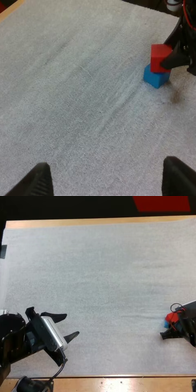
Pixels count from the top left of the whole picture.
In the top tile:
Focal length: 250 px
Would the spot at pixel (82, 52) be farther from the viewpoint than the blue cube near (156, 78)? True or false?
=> True
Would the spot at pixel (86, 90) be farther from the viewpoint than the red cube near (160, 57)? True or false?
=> True
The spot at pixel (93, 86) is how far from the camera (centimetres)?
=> 55cm
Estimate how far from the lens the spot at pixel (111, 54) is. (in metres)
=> 0.61m
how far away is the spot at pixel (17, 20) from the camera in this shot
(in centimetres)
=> 71cm
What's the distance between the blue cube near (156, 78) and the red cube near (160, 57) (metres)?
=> 0.06m
